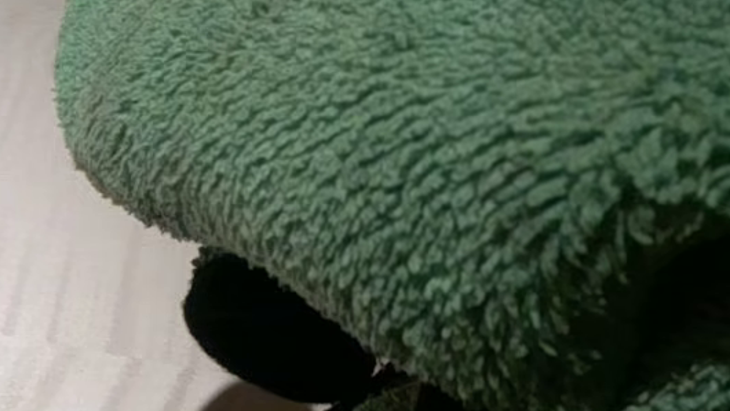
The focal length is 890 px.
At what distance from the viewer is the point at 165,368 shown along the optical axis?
33.7 centimetres

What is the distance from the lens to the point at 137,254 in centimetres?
36.1

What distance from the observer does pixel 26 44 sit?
0.41 metres

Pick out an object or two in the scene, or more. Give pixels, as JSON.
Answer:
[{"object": "cloth", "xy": [518, 32]}]

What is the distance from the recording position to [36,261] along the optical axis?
0.35 meters
